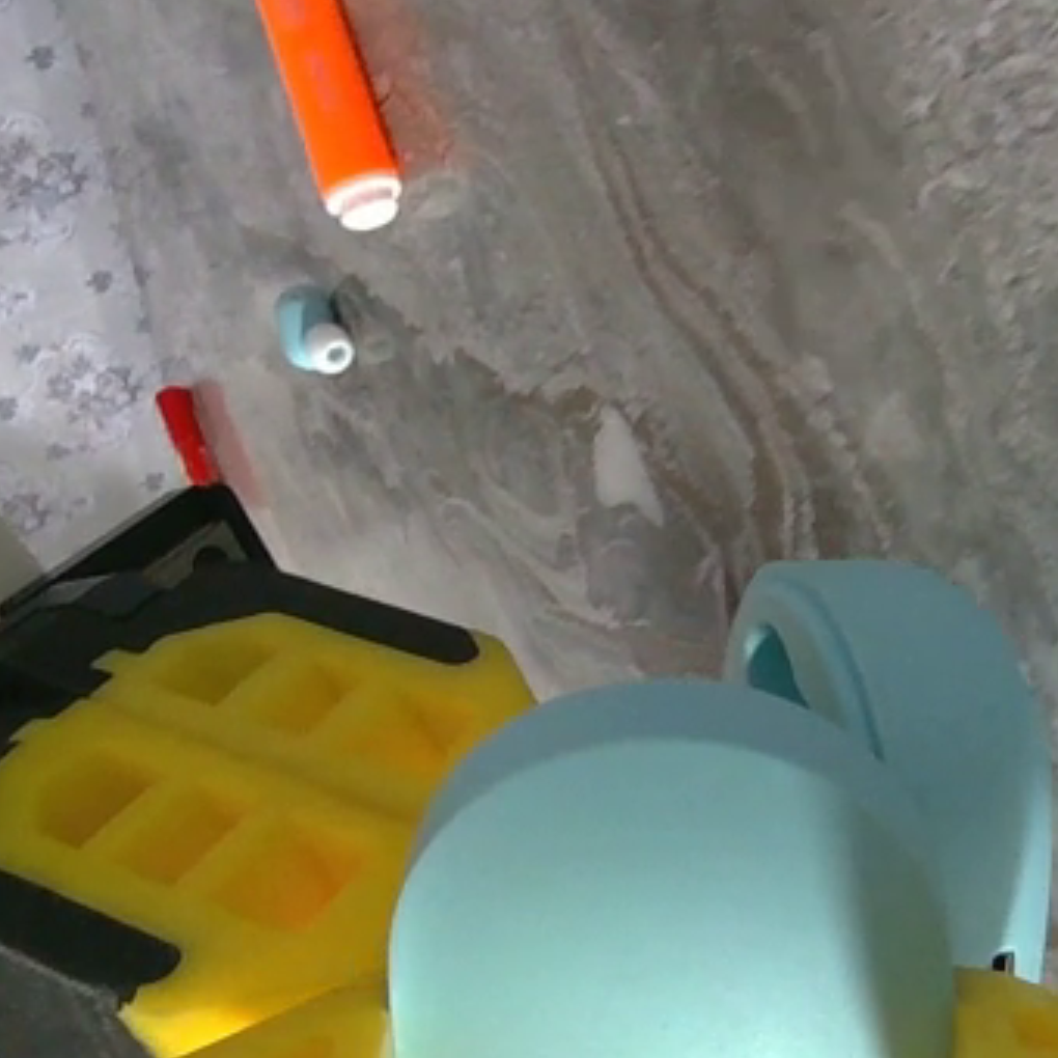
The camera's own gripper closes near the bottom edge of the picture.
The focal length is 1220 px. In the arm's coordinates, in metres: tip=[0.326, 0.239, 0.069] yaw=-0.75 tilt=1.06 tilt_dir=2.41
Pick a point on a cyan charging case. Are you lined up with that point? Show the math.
Cyan charging case: pixel (670, 991)
Where the gripper would land if lowered straight down: (954, 918)
Offset right in the image ≈ 0.007 m (as if seen from straight overhead; perspective puts the point's pixel left of the landing spot)
Offset up in the image ≈ 0.013 m (as if seen from straight overhead; perspective puts the point's pixel below the landing spot)
Image right, in the arm's axes = (cos(yaw), sin(yaw)) = (cos(-0.75), sin(-0.75)) = (0.732, -0.682)
Image up, in the arm's axes = (-sin(yaw), cos(yaw)) = (0.682, 0.732)
Move = offset right * image right + offset up * image up = 0.007 * (0.732, -0.682) + 0.013 * (0.682, 0.732) = (0.014, 0.005) m
New position = tip + move = (0.326, 0.239) + (0.014, 0.005) = (0.340, 0.244) m
Distance to move = sqrt(0.014^2 + 0.005^2) = 0.015 m
Lined up (within 0.02 m)? 0.015 < 0.02, so yes
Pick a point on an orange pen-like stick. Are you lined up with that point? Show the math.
Orange pen-like stick: pixel (303, 10)
Where the gripper would land if lowered straight down: (954, 918)
Offset right in the image ≈ -0.209 m
Offset up in the image ≈ 0.072 m
Image right, in the arm's axes = (cos(yaw), sin(yaw)) = (cos(-0.75), sin(-0.75)) = (0.732, -0.682)
Image up, in the arm's axes = (-sin(yaw), cos(yaw)) = (0.682, 0.732)
Move = offset right * image right + offset up * image up = -0.209 * (0.732, -0.682) + 0.072 * (0.682, 0.732) = (-0.104, 0.195) m
New position = tip + move = (0.326, 0.239) + (-0.104, 0.195) = (0.222, 0.434) m
Distance to move = sqrt((-0.104)^2 + 0.195^2) = 0.221 m
Lined up (within 0.02 m)? 0.221 >= 0.02, so no
